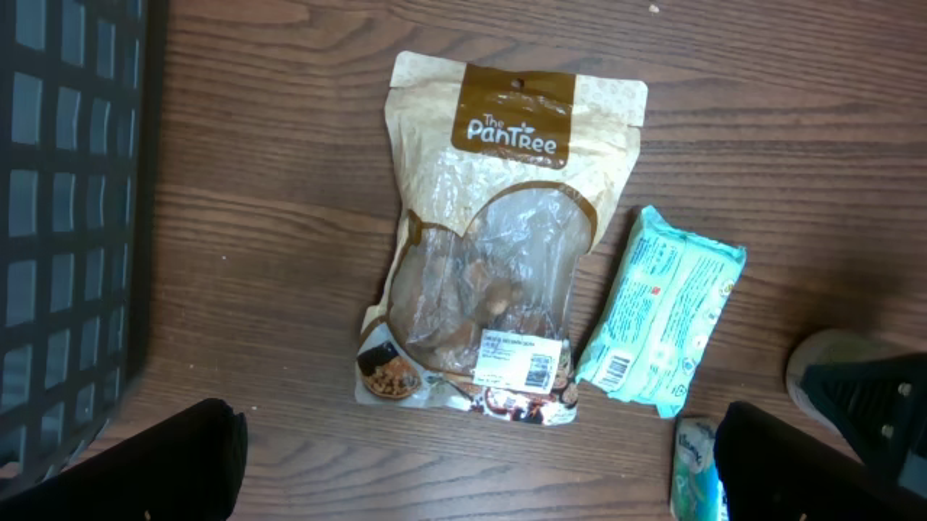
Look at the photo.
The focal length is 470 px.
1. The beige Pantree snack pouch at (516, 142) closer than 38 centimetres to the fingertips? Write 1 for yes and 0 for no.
1
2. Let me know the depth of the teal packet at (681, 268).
29.2 centimetres
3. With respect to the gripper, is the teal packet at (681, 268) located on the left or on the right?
right
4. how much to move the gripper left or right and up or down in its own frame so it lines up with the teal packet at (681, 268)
right 13.4 centimetres, down 6.0 centimetres
